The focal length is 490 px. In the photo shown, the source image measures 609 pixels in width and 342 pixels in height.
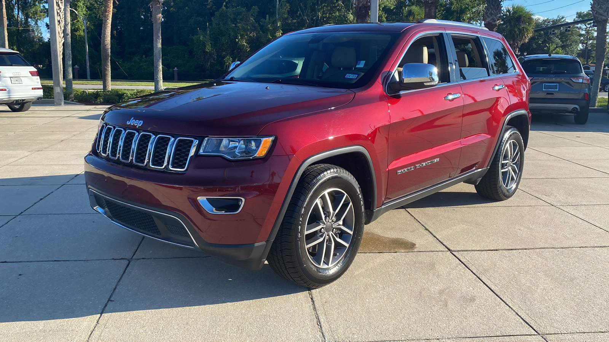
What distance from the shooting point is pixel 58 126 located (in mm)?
11195

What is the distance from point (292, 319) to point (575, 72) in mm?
11864

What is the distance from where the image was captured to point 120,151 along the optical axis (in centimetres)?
337

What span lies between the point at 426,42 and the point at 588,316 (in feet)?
8.37

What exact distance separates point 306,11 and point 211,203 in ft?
147

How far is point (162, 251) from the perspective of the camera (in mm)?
4105

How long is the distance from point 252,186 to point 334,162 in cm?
91

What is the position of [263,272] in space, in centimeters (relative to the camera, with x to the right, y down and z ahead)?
(-31, 77, 377)

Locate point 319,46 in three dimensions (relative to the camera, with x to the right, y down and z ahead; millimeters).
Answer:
(140, -1132, 4477)

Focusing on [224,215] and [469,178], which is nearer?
[224,215]

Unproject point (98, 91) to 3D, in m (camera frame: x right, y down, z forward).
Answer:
(-7.40, -2.84, 17.72)

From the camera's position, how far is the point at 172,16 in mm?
54281

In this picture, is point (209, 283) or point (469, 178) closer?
point (209, 283)

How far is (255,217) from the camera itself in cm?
295

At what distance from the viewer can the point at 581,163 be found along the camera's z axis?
7906mm

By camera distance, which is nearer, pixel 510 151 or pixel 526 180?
pixel 510 151

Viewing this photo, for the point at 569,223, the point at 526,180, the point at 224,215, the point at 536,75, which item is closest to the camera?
the point at 224,215

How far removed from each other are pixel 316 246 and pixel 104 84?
19.1 m

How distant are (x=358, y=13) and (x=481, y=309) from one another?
51.9ft

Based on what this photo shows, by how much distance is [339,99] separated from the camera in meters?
3.48

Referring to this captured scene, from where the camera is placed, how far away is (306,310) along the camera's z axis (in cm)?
321

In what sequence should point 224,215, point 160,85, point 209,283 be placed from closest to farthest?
point 224,215
point 209,283
point 160,85

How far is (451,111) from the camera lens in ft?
14.4
